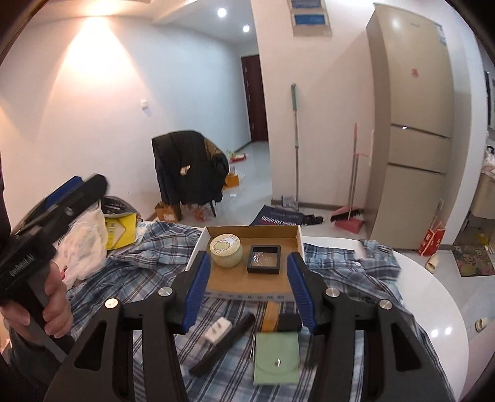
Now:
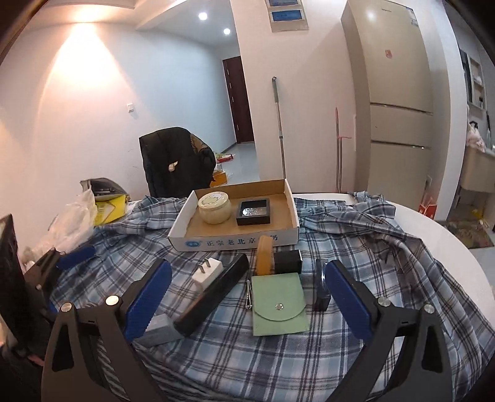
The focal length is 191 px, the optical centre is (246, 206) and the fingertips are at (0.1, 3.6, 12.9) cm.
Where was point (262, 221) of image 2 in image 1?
[271, 271]
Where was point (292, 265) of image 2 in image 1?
[293, 328]
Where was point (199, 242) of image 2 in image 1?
[210, 292]
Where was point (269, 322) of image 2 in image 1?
[267, 375]
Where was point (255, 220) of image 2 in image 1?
[264, 270]
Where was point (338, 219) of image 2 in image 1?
[343, 279]
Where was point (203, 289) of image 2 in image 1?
[214, 345]
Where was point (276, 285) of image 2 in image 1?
[276, 343]
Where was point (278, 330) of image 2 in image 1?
[273, 381]
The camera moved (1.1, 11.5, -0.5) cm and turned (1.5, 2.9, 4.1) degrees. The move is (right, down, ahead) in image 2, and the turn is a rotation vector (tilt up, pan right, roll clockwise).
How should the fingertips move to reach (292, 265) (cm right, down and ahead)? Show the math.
Same point in image 1: (293, 328)
Lens distortion: too large to triangulate
Depth ≈ 26.4 cm
Right of the camera ≈ 6.7 cm
Down from the camera ≈ 8.7 cm
From the fingertips = (right, down, depth) − fingertips = (6.7, 8.7, 26.4) − (0.1, 3.6, 12.9) = (6.6, 5.1, 13.5) cm
Would closing now pinch that exact spot? no
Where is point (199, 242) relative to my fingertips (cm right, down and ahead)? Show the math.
Same point in image 1: (210, 292)
Lens distortion: too large to triangulate
Depth ≈ 33.4 cm
Right of the camera ≈ -8.6 cm
Down from the camera ≈ 6.6 cm
From the fingertips = (right, down, depth) − fingertips = (-8.6, 6.6, 33.4) − (0.1, 3.6, 12.9) = (-8.7, 3.0, 20.5) cm
Would closing now pinch that exact spot? no
